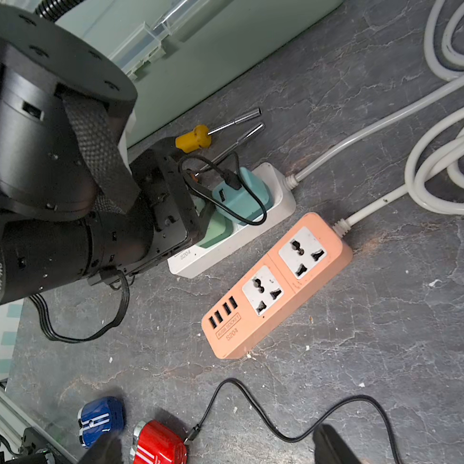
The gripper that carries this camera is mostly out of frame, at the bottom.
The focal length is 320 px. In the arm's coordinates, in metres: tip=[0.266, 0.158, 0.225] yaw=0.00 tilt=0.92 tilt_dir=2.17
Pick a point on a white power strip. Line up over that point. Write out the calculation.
White power strip: at (193, 260)
Going straight down, the gripper lands at: (371, 401)
Offset right in the image ≈ -0.163 m
Offset up in the image ≈ 0.135 m
Image right, in the arm's axes = (cos(yaw), sin(yaw)) = (cos(0.00), sin(0.00)) = (1.000, 0.000)
Image up, in the arm's axes = (-sin(yaw), cos(yaw)) = (0.000, 1.000)
Move = offset right · image right + offset up · image up = -0.163 · (1.000, 0.000) + 0.135 · (0.000, 1.000) = (-0.163, 0.135) m
Target = tip + move = (0.266, 0.158) + (-0.163, 0.135) = (0.103, 0.293) m
Length of the move = √((-0.163)² + 0.135²) = 0.212 m
Lined up before moving (within 0.02 m)? 0.212 ≥ 0.02, so no
